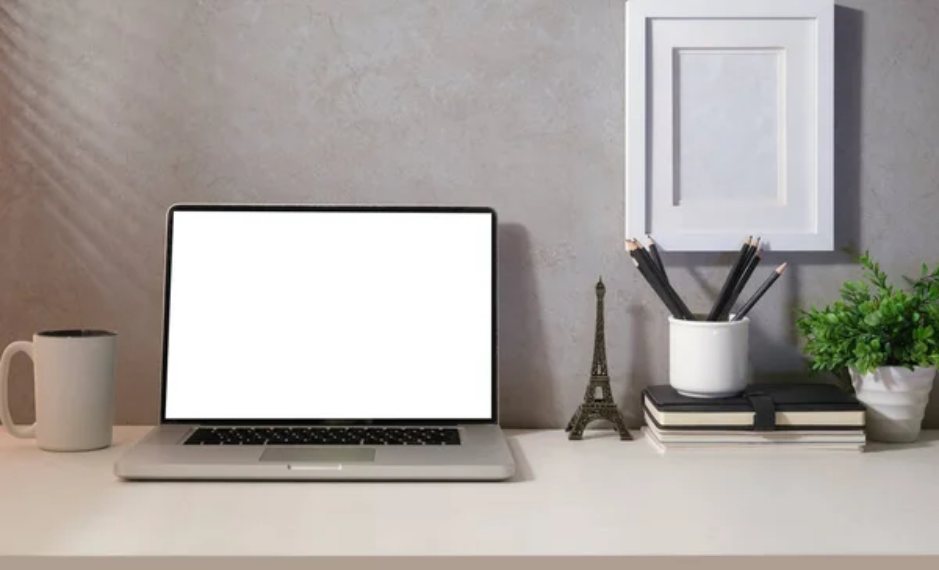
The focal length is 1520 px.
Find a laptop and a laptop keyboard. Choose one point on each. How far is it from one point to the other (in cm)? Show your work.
Laptop: at (327, 345), depth ≈ 158.5 cm
Laptop keyboard: at (323, 436), depth ≈ 152.2 cm
Difference in the image plane ≈ 8.8 cm
Depth difference = 158.5 − 152.2 = 6.3 cm
Distance = √(difference in the image plane² + depth difference²) = √(8.8² + 6.3²) = 10.8 cm
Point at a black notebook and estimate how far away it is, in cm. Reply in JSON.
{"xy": [756, 407], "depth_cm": 151.8}
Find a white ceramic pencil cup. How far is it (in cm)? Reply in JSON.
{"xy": [709, 357], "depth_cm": 155.5}
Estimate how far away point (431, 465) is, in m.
1.412
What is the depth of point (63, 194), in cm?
164.5
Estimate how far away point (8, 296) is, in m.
1.648
